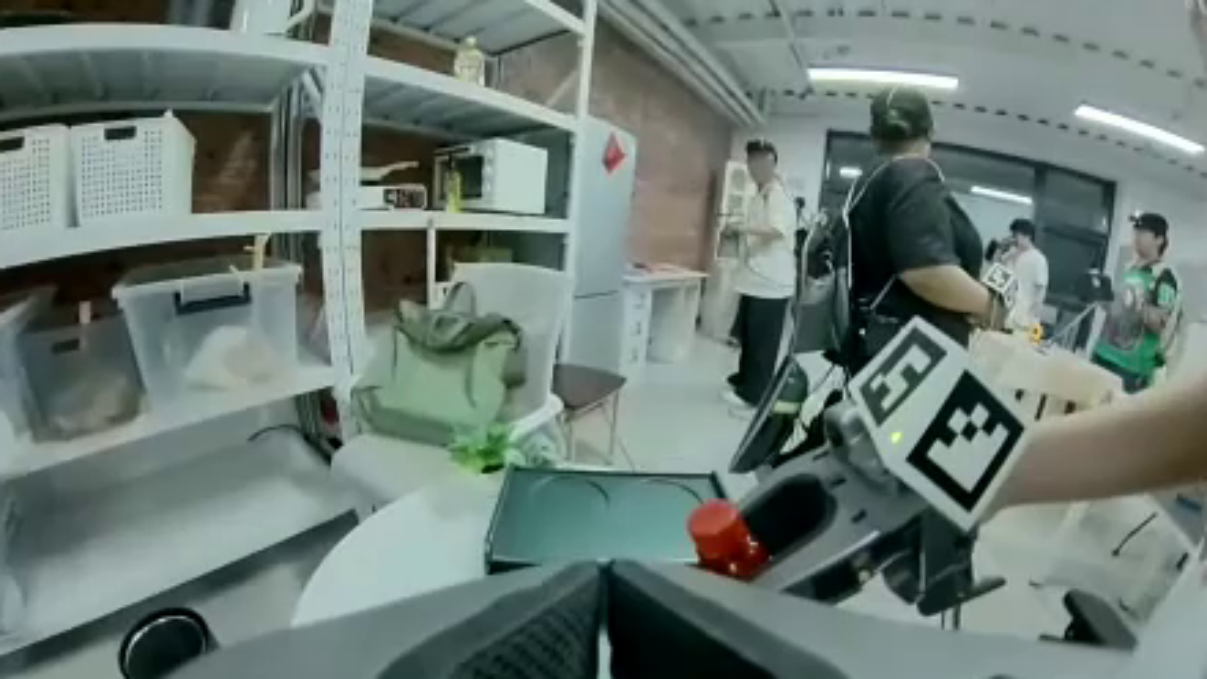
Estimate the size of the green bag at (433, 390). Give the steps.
Actual size: about 38.6 cm
Edge pixels: (409, 437), (475, 314)
Size in the image = sqrt((475 - 409)^2 + (437 - 314)^2) = 140 px
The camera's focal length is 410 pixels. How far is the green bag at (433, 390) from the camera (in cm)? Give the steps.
Depth = focal length * actual size / size in the image = 410 * 38.6 / 140 = 113.0 cm
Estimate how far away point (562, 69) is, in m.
2.259
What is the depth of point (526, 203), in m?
1.515
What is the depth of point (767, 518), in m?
0.258
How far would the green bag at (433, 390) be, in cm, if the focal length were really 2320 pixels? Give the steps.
Depth = focal length * actual size / size in the image = 2320 * 38.6 / 140 = 639.7 cm
